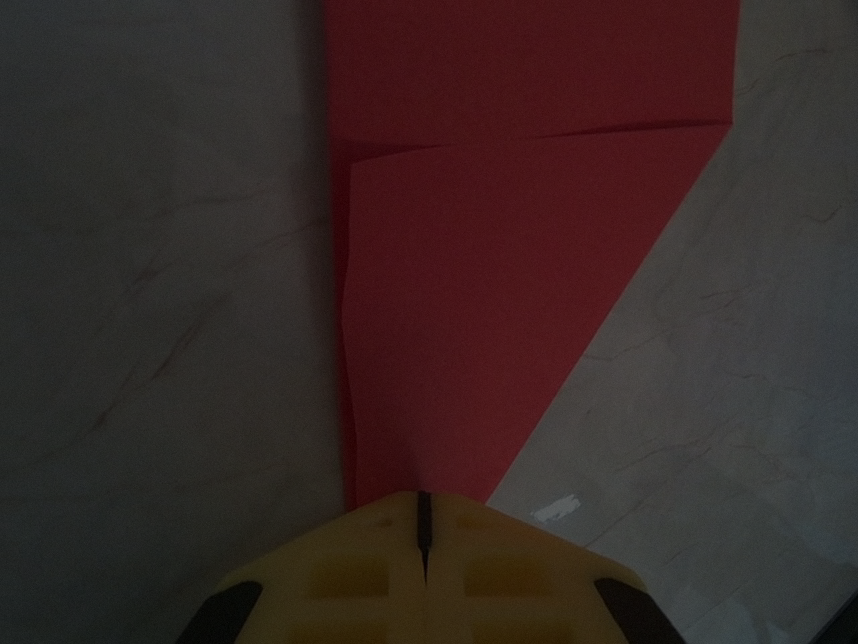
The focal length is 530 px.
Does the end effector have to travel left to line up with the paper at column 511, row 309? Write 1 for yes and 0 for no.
0
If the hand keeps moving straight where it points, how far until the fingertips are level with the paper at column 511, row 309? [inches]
About 0.7 in along the axis.
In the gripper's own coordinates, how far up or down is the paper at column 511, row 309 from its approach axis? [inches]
Approximately 1.3 in up.
